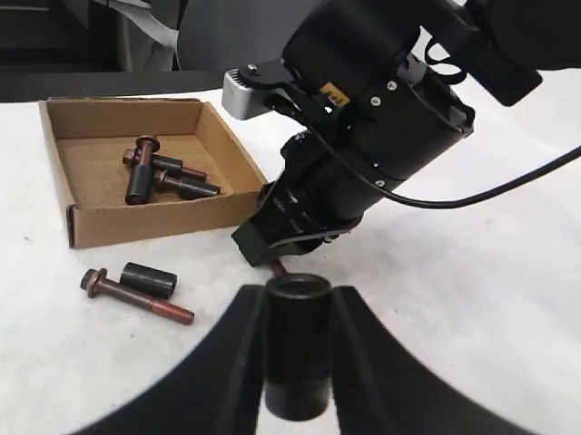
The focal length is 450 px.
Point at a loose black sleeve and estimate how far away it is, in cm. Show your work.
Pixel: (148, 277)
Edges: (121, 273), (174, 288)
Size in pixels = sqrt((174 - 121)^2 + (288 - 273)^2) = 55 px
Physical size: about 3.6 cm
Distance = focal length * physical size / size in pixels = 450 * 3.6 / 55 = 29.5 cm
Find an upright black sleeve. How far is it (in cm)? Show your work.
Pixel: (295, 362)
Edges: (266, 346), (329, 347)
Size in pixels = sqrt((329 - 266)^2 + (347 - 346)^2) = 63 px
Physical size: about 1.5 cm
Distance = focal length * physical size / size in pixels = 450 * 1.5 / 63 = 10.7 cm
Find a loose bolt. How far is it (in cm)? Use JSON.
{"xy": [136, 296], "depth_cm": 29.2}
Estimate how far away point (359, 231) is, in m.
0.43
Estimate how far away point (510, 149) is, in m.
0.68
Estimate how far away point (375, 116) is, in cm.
25.1
